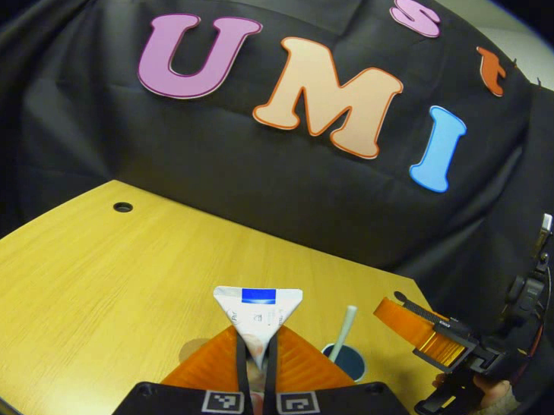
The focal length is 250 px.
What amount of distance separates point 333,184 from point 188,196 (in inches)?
17.34

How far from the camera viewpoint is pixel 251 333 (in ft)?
0.368

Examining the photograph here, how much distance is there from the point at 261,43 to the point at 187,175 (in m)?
0.489

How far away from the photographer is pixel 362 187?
707 millimetres

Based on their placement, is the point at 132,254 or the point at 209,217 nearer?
the point at 132,254

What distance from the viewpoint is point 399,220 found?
75.1cm

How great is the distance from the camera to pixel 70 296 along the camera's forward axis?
0.265m

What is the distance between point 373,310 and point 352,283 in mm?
128

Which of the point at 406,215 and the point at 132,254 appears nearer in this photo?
the point at 132,254

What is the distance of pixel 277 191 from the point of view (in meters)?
0.707

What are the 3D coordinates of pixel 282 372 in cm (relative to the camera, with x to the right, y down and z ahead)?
(0.4, 8.0, 8.2)

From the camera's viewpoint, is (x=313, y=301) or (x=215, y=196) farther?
(x=215, y=196)

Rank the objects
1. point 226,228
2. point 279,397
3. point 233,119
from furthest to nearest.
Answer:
point 226,228, point 233,119, point 279,397

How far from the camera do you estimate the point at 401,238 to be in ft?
2.558

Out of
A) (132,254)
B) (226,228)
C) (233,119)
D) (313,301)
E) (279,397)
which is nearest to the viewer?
(279,397)

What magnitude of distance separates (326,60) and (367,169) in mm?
382

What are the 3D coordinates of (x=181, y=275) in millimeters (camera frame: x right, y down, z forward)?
(-195, 155, 450)

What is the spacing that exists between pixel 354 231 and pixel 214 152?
0.517 meters

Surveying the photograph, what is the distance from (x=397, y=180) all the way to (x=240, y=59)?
1.992 feet

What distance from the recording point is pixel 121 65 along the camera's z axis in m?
0.498

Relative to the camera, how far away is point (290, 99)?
593 millimetres

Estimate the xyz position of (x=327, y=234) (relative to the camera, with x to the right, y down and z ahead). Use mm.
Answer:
(163, 99, 770)

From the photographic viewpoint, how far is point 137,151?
636 millimetres
